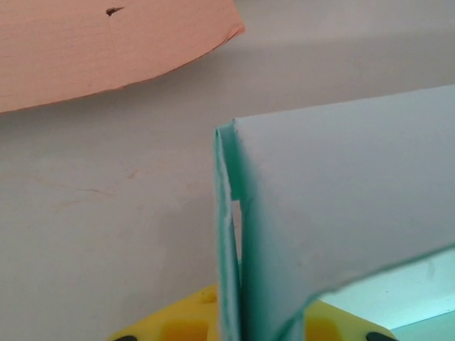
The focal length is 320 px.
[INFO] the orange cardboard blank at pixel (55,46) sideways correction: left: 7.3 cm
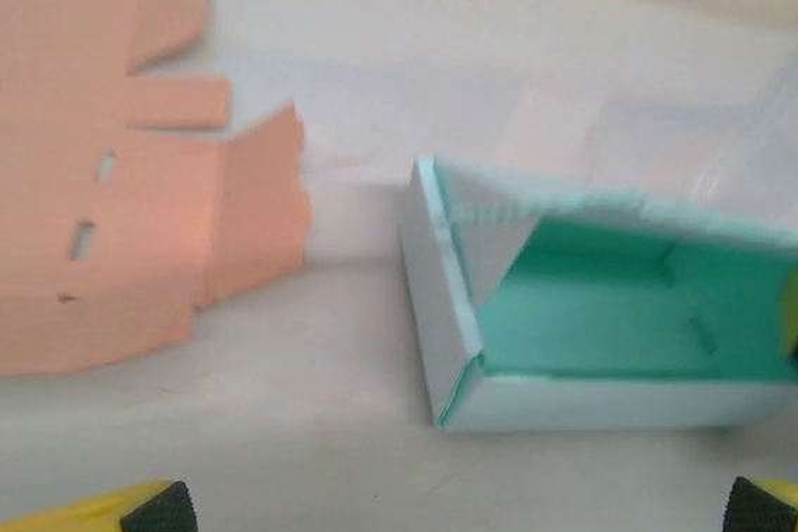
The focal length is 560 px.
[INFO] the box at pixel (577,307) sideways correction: right: 5.6 cm
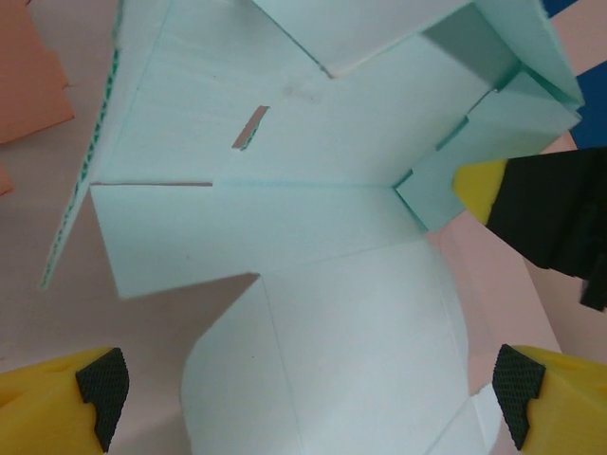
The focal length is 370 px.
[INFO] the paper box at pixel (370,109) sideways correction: right: 2.6 cm
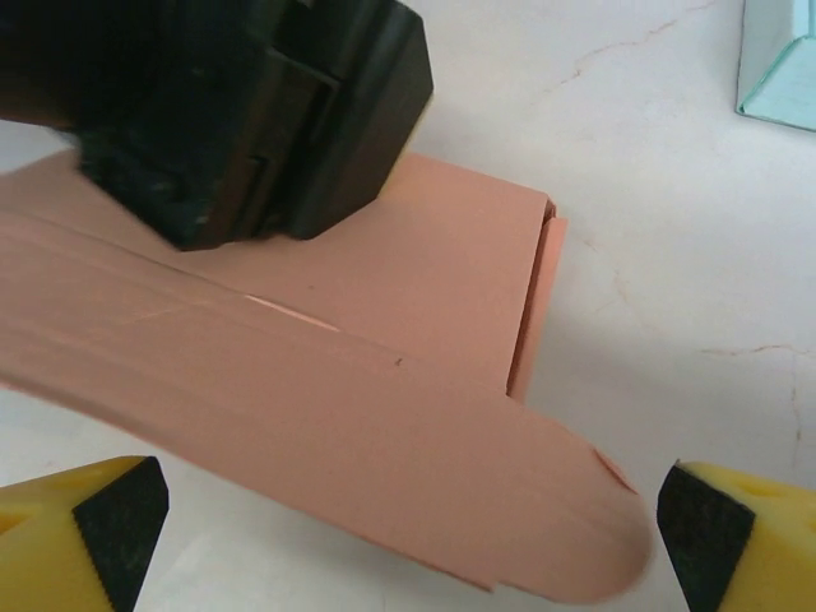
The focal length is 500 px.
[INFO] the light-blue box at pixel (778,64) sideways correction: right: 15.8 cm
